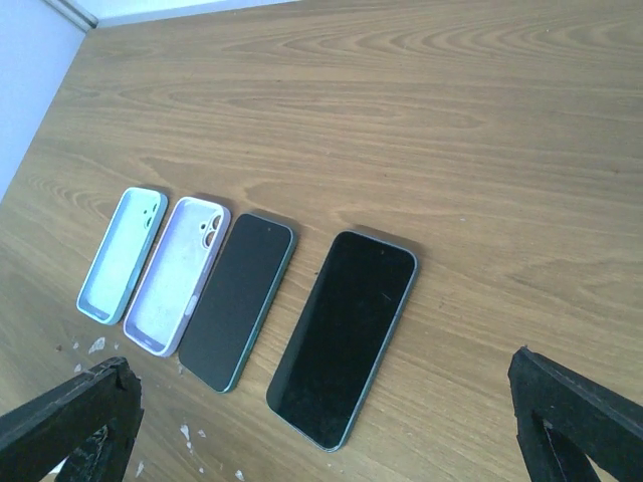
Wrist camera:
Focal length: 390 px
**Question:** Please say if the lilac case @ (178,272) is on the left or right of the tool.
**Answer:** Left.

**Question:** lateral offset of the pale blue case @ (121,253) from the gripper fingers?
**Answer:** Left 22.8 centimetres.

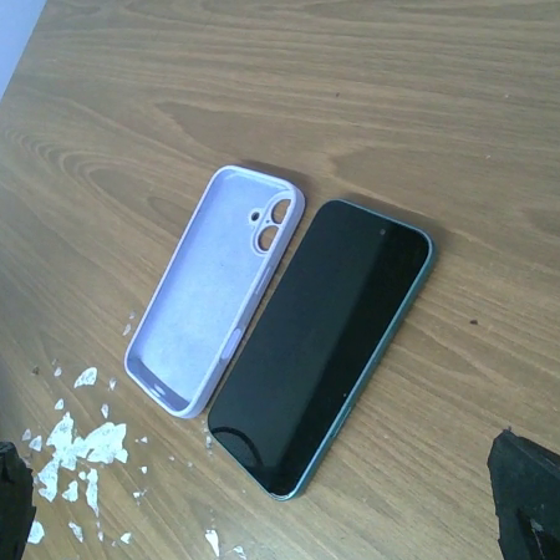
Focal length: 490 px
**Question:** Please say if the lilac case @ (213,293) is on the left or right of the tool.
**Answer:** Left.

**Question:** lateral offset of the bare dark phone @ (321,342) from the gripper fingers?
**Answer:** Right 3.1 centimetres.

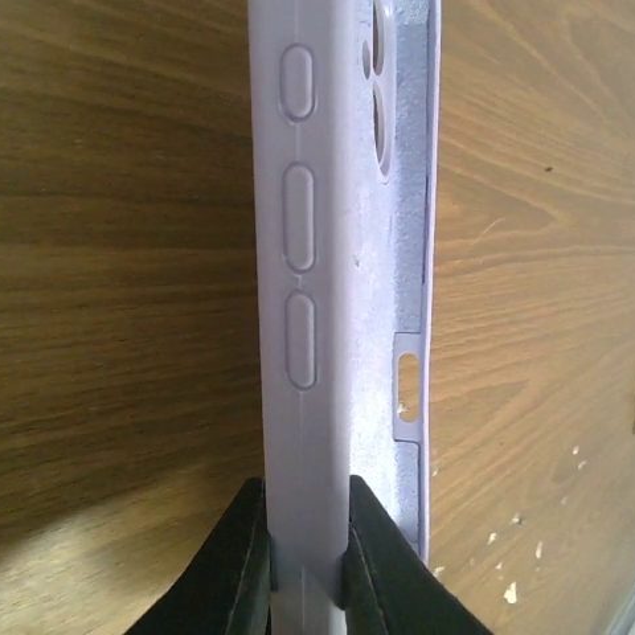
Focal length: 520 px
**Question:** lateral offset of the lilac case @ (318,265) from the gripper fingers?
**Answer:** Right 0.1 centimetres.

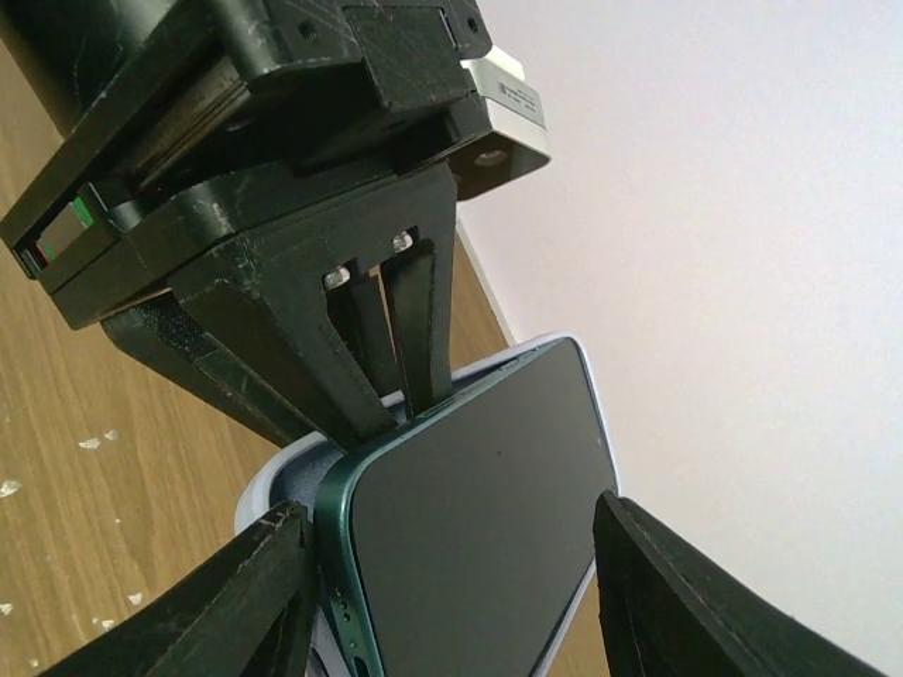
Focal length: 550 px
**Question:** lateral offset of the phone @ (479,508) from the gripper fingers?
**Answer:** Right 0.5 centimetres.

